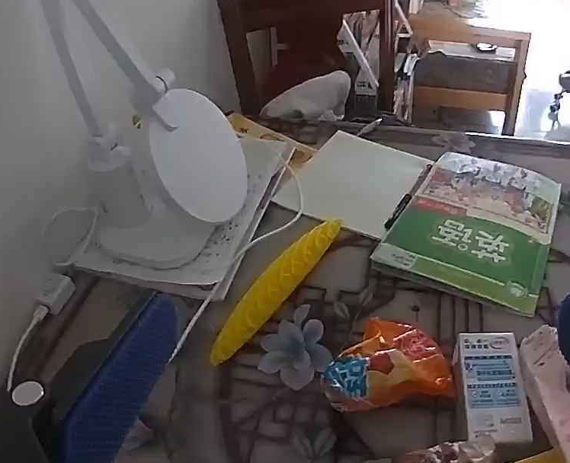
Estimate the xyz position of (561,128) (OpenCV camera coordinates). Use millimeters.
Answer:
(1465, -527, 2145)

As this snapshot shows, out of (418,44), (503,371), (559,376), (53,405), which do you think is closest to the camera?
(53,405)

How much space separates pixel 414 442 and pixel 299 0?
0.812 metres

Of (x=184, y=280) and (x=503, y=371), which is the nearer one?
(x=503, y=371)

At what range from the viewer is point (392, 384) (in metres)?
0.336

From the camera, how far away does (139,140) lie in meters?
0.461

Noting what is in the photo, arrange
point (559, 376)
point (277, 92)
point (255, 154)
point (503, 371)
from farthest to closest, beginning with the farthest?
point (277, 92) → point (255, 154) → point (503, 371) → point (559, 376)

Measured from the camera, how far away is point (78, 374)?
8.3 cm

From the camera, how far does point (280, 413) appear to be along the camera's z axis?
0.381m

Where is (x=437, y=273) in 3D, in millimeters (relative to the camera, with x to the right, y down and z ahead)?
(156, 46, 467)

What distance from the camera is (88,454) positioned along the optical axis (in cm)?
7.5

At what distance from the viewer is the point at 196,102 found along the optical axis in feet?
1.729

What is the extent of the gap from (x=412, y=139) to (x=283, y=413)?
482 mm

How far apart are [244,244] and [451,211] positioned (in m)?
0.248

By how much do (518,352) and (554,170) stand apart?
0.381m

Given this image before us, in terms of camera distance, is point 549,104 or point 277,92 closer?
point 277,92

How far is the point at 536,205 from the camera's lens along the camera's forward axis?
0.536m

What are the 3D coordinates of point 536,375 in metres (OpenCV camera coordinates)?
(0.185, 0.117, 0.310)

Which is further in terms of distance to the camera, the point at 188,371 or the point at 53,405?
the point at 188,371

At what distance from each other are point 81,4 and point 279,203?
33.5cm

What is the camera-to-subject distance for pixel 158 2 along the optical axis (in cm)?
61.9

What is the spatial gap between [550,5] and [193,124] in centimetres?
488.1

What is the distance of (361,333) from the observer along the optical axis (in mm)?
439
